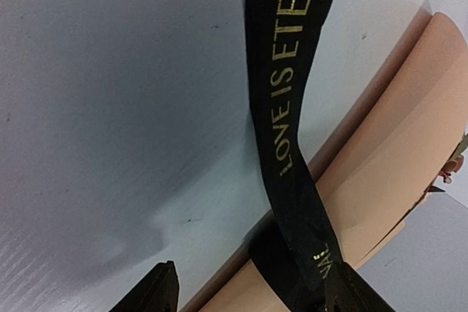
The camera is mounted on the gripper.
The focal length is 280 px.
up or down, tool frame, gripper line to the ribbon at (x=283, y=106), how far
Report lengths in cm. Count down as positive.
-5.2
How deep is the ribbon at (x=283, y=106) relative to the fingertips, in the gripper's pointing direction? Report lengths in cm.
3.5
